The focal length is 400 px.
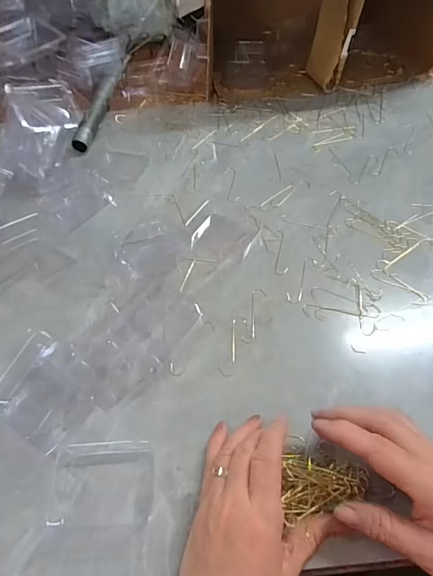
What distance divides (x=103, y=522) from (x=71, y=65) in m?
0.651

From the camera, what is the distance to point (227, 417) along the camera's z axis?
13.81 inches

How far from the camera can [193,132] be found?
0.593m

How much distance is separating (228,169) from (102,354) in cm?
29.4

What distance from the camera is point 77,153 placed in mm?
564

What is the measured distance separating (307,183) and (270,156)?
71mm

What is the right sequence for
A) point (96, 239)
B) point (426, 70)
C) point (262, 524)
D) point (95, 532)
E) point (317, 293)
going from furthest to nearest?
1. point (426, 70)
2. point (96, 239)
3. point (317, 293)
4. point (95, 532)
5. point (262, 524)

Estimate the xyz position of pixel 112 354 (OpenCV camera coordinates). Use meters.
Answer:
(-0.100, 0.063, 0.393)

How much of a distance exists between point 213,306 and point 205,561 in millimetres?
216

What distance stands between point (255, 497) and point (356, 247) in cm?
28.7

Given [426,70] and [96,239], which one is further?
[426,70]

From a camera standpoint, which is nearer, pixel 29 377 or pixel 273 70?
pixel 29 377

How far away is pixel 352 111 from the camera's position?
598 mm

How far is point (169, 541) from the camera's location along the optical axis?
307 millimetres

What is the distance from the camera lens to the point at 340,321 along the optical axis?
0.397 metres

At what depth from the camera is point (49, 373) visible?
37.8 cm

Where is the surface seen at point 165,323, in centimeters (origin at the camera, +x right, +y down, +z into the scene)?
(-5.2, 3.4, 40.9)

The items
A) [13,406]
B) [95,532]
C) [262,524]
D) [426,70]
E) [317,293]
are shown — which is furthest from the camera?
[426,70]

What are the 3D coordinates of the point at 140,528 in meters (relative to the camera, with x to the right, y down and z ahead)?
(-0.057, 0.180, 0.313)

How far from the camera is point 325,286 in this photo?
16.52 inches

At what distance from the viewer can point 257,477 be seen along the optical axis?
0.902 feet

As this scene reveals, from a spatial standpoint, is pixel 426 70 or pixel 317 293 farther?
pixel 426 70

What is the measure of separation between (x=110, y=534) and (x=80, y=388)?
0.395 ft
